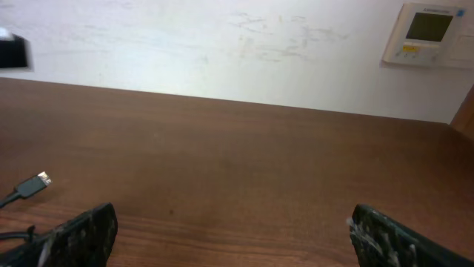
- How far would my fingertips travel in a straight line to get to the small connector located at (40, 181)? Reply in plain English.
- 30.9 cm away.
